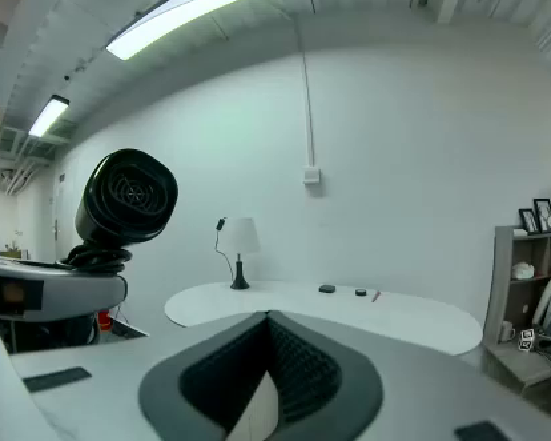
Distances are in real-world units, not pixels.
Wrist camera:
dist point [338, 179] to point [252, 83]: 860 mm
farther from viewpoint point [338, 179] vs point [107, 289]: point [338, 179]
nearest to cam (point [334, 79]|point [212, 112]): point [334, 79]
